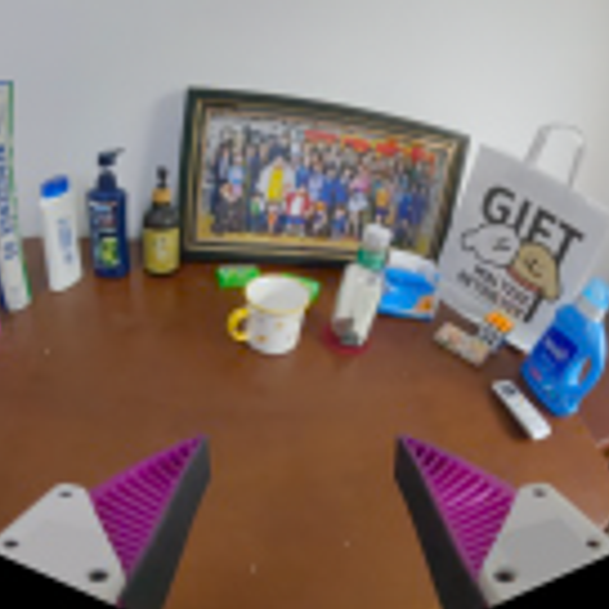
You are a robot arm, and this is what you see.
Question: Tell me the distance from the viewpoint to the white mug near (270, 315). I need it in centimeters. Digits only.
Answer: 54.6

Question: which one is more distant the spot at pixel (606, 212) or the gift bag near (521, 230)
Answer: gift bag near (521, 230)

Question: Work out which of the spot at pixel (194, 293) and the spot at pixel (15, 454) is closer to the camera.
Answer: spot at pixel (15, 454)

